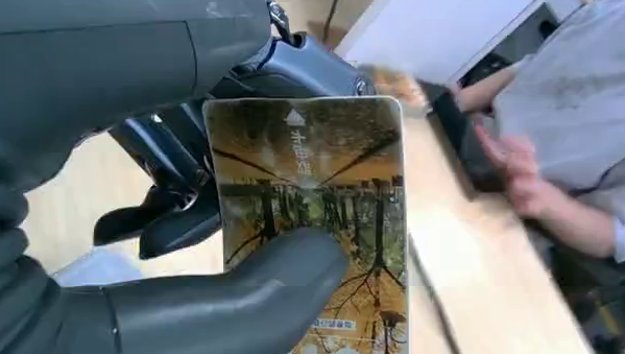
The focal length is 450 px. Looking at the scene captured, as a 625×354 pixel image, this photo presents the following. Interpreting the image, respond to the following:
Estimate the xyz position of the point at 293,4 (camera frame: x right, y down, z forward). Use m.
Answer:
(-0.020, -0.189, 0.496)

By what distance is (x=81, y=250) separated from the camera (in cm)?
25.1

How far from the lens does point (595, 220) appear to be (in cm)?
60.3

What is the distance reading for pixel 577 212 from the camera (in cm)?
60.7

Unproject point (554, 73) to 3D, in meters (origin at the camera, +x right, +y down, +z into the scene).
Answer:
(0.395, -0.169, 0.708)

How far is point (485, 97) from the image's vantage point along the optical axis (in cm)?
84.1

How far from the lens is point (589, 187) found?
651mm

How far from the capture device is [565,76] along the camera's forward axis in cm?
68.9

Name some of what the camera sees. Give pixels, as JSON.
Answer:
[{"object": "card", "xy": [364, 238]}]

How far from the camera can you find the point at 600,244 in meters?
0.608

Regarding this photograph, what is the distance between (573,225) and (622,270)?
0.167 m

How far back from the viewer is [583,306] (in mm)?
1728
